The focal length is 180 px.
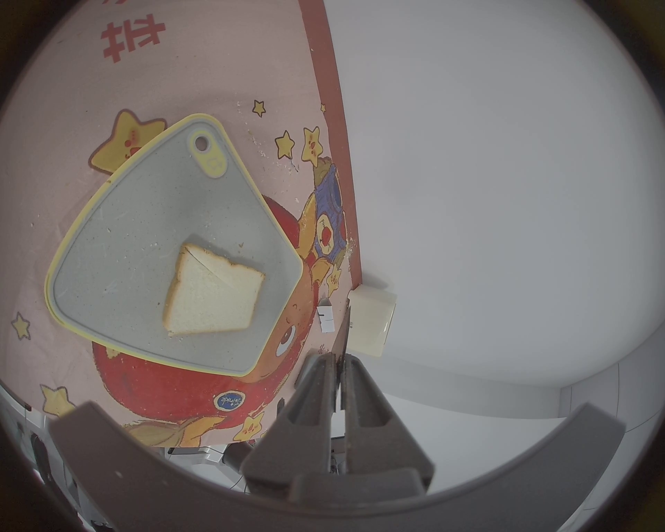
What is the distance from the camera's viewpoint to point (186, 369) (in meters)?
0.139

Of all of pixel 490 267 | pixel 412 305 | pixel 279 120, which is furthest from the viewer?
pixel 412 305

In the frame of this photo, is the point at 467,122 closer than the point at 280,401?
Yes

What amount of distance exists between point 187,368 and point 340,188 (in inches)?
15.50

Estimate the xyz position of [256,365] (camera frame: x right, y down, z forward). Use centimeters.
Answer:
(-11.4, 14.9, 23.8)

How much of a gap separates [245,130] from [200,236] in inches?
4.51

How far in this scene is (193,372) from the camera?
0.481 ft

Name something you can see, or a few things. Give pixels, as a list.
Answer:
- grey cutting board (125, 228)

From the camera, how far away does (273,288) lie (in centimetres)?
24.5

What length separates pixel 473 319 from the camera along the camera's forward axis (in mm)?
623

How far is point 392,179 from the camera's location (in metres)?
0.384

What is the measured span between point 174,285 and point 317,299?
0.297m

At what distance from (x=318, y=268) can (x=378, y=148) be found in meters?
0.288

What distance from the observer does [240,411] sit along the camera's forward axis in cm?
21.9

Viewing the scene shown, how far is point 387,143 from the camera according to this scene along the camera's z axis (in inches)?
12.84

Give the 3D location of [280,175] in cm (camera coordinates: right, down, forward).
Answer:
(-6.6, -11.5, 21.0)

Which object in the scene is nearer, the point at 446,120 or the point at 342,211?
the point at 446,120

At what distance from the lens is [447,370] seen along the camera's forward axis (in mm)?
1105
